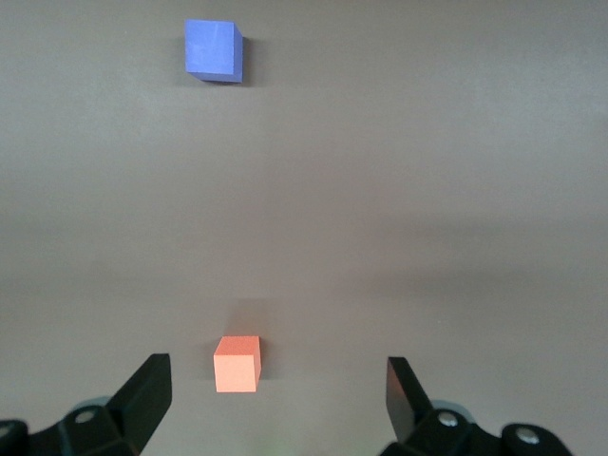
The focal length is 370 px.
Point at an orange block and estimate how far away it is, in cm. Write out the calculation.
Position in the image: (237, 363)
Edge pixels: (237, 336), (237, 391)
Span in the image = 391 − 336 = 55 px
Physical span ≈ 8.2 cm
Distance from the camera = focal length × physical span ÷ span in the image = 370 × 8.2 ÷ 55 = 55.2 cm
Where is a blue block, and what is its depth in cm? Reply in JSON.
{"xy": [214, 42], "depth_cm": 44.7}
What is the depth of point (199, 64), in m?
0.454
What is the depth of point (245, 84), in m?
0.512
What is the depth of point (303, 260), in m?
0.570
